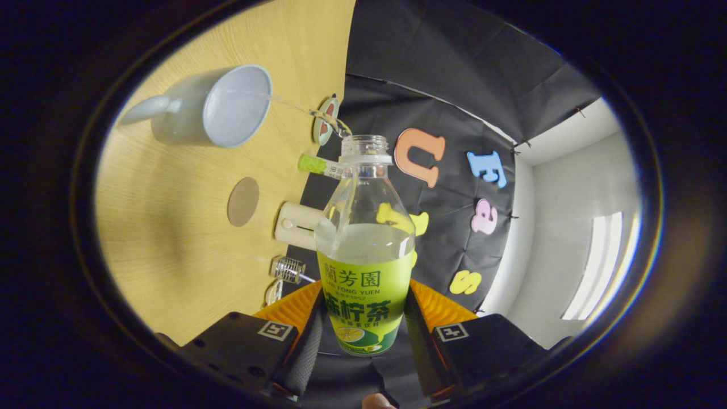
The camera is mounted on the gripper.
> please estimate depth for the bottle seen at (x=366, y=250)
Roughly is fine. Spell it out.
Four inches.
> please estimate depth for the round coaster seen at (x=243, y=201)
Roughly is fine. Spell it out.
Ten inches.
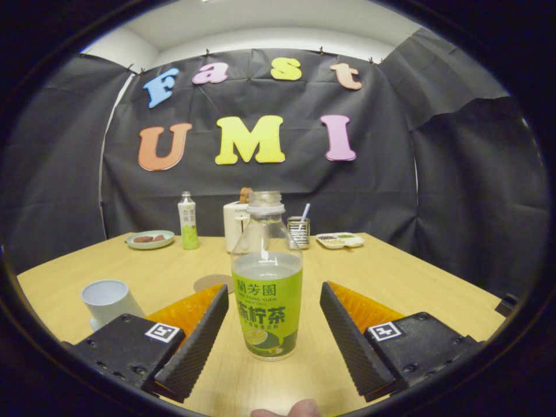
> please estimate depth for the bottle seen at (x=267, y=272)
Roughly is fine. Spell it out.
Five inches.
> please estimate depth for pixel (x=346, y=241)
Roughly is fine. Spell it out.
Twenty-three inches.
